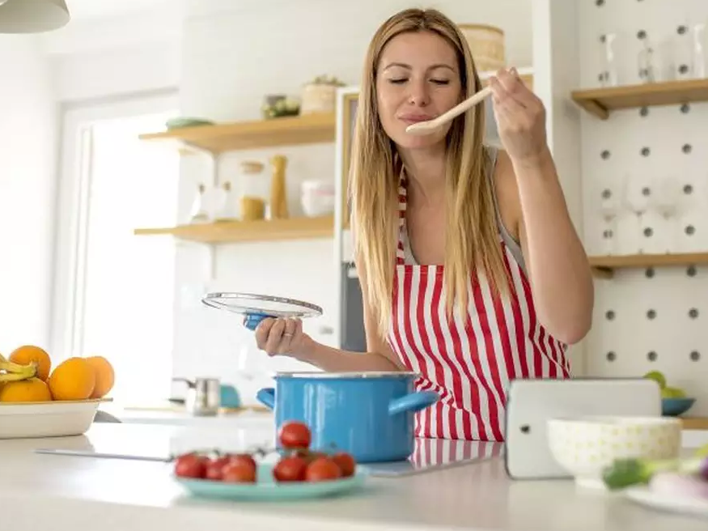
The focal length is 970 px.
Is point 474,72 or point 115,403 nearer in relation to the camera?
point 474,72

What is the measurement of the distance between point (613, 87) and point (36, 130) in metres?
2.96

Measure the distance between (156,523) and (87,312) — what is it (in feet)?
14.2

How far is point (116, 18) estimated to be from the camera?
4.55 meters

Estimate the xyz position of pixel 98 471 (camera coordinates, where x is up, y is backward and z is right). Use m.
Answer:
(-0.20, -0.95, -0.25)

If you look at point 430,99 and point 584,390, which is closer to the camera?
point 584,390

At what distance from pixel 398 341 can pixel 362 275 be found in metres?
0.14

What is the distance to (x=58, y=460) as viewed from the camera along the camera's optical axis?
1.06 meters

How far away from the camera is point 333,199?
12.6 feet

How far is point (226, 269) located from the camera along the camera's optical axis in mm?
4288

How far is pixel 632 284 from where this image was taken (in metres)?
3.18

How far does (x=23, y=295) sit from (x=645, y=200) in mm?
3027

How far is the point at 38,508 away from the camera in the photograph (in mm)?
780

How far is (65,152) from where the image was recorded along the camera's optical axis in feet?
16.2

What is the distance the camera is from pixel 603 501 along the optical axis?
0.78 metres

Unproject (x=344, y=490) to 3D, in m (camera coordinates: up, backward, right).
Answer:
(-0.18, -0.78, -0.01)

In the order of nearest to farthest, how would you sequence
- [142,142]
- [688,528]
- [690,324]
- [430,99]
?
[688,528], [430,99], [690,324], [142,142]

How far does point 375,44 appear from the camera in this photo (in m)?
1.67

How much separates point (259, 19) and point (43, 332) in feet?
6.21

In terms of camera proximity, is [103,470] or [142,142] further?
[142,142]

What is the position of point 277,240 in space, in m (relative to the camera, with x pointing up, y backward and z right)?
(0.11, -4.21, -0.33)

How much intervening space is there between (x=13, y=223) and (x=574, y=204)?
9.17 feet

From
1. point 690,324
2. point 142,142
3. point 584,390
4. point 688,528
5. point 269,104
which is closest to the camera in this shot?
point 688,528
